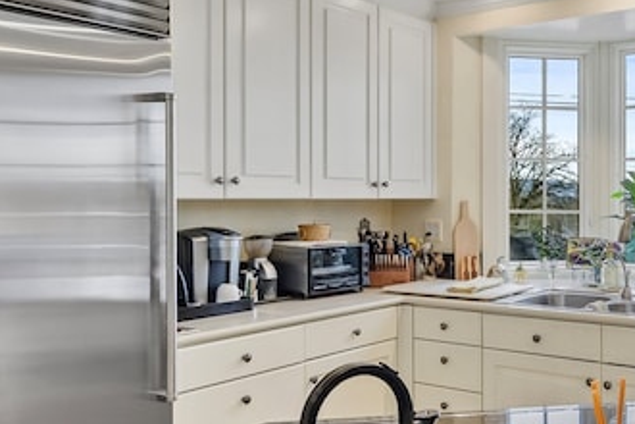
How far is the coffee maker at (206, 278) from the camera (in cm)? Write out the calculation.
Endpoints: (209, 227), (209, 315)
Physical size ≈ 32.9 cm
Size in pixels = 315 - 227 = 88 px
Focal length ≈ 770 px
Distance = focal length · physical size / size in pixels = 770 · 32.9 / 88 = 287.9 cm
